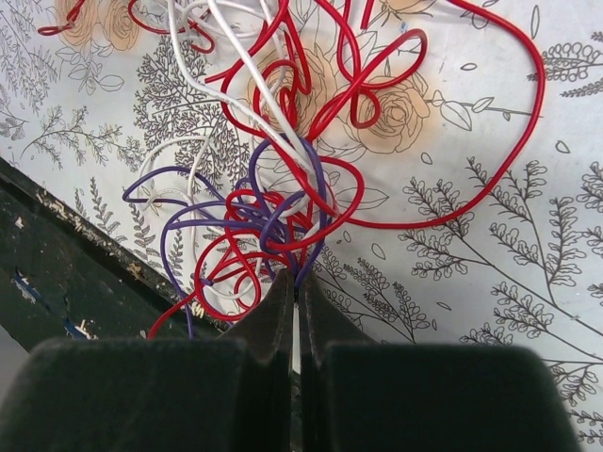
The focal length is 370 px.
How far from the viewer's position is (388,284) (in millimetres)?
137

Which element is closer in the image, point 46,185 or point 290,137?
point 290,137

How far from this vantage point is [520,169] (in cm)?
11.0

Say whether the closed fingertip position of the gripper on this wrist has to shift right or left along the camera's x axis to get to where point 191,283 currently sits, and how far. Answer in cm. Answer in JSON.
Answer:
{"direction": "left", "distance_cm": 5.5}

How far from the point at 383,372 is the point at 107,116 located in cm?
21.6

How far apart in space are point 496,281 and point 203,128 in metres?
0.134

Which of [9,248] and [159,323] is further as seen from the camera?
[9,248]

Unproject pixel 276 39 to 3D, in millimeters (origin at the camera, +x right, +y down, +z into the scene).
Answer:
(-10, -73, 141)

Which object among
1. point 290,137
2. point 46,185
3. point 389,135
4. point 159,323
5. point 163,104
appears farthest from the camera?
point 46,185

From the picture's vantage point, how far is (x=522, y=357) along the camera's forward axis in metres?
0.034

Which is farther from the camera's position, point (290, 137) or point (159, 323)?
point (159, 323)

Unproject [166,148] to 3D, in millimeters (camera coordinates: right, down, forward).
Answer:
(-67, -40, 182)

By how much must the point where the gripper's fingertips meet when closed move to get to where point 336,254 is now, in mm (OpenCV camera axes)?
(15, -10, -4)

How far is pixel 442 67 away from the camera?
0.116 metres

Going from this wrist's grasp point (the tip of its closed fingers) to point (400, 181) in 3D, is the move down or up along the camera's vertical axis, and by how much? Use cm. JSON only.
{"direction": "up", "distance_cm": 3.6}

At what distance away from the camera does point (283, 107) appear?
0.471ft

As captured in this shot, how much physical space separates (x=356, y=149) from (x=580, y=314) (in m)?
0.087

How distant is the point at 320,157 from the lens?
138 mm

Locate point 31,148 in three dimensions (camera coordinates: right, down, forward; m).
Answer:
(-0.181, -0.055, 0.245)

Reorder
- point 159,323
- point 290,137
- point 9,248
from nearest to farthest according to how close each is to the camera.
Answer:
point 290,137 < point 159,323 < point 9,248

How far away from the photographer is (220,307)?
7.19 inches

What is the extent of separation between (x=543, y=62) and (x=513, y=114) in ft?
0.049

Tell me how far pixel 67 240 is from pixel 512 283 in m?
0.267

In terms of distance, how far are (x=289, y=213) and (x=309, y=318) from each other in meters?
0.048

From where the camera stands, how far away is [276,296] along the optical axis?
111 millimetres

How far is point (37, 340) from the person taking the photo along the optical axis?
28.5 centimetres

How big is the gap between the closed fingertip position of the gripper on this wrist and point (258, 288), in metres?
0.023
